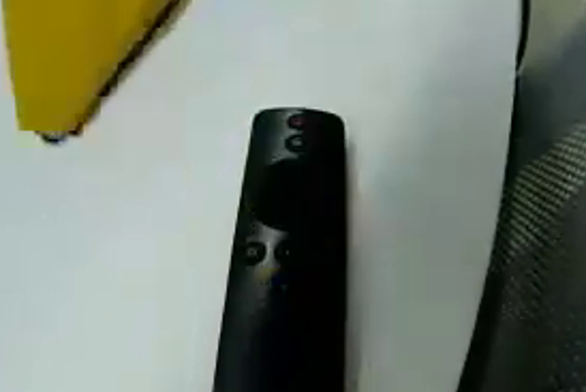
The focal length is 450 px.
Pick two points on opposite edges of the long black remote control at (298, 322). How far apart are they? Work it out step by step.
Physical size ~ 3.5 cm
Opposite edges: (223, 322), (345, 322)
Size in pixels = 345 - 223 = 122 px
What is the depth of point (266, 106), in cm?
20.1
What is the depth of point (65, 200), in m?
0.172
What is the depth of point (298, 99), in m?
0.202
